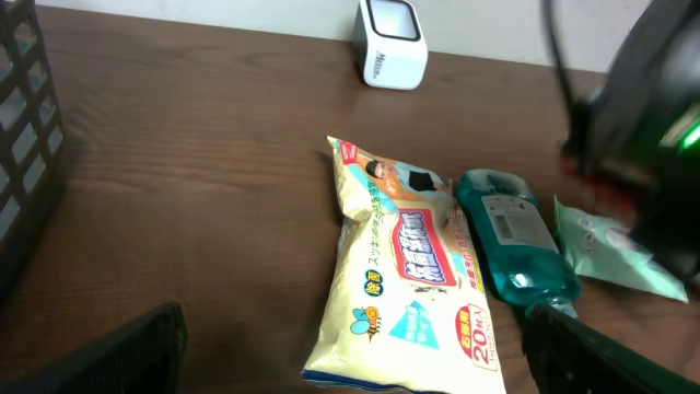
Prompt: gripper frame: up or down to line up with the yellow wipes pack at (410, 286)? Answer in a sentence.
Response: Move down.

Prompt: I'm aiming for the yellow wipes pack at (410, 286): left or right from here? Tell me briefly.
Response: right

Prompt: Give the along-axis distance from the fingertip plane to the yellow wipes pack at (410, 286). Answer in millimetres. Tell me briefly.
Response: About 101 mm along the axis.

